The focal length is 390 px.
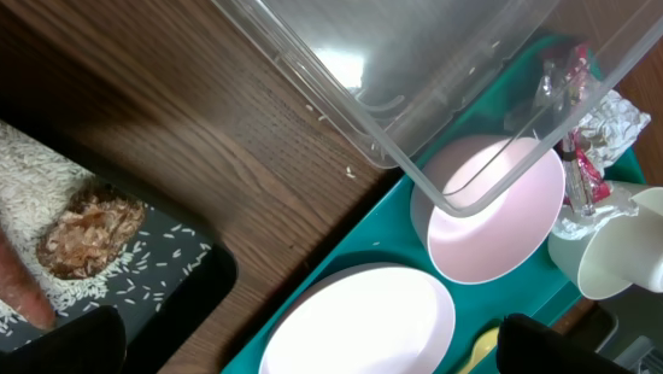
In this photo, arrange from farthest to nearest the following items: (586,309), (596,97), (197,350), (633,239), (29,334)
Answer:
(586,309)
(633,239)
(197,350)
(29,334)
(596,97)

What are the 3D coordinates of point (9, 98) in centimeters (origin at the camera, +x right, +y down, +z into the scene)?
(-16.7, -4.6, 19.3)

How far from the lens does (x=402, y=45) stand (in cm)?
26.3

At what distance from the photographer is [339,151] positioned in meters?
0.279

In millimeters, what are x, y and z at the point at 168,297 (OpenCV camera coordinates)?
(-116, 78, 271)

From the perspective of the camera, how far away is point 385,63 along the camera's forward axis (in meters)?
0.264

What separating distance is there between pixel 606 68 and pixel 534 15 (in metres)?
0.096

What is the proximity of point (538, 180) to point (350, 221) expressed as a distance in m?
0.151

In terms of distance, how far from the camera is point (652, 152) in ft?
1.349

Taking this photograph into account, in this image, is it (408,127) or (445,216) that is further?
(445,216)

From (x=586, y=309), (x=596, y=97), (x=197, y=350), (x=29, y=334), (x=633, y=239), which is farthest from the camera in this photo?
(x=586, y=309)

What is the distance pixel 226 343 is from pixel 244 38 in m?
0.233

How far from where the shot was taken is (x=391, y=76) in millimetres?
269

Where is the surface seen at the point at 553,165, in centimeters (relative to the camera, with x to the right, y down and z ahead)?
(16.3, -1.5, 29.4)

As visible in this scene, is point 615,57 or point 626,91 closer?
point 615,57

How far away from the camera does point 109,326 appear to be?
0.282 ft

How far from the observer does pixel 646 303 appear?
469mm

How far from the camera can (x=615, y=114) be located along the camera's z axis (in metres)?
0.312

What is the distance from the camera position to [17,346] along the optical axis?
245 mm

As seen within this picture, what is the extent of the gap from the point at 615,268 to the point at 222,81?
1.200ft

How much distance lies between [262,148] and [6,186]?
0.144m

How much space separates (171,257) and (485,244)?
0.251 meters

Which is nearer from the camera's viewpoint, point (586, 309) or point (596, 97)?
point (596, 97)
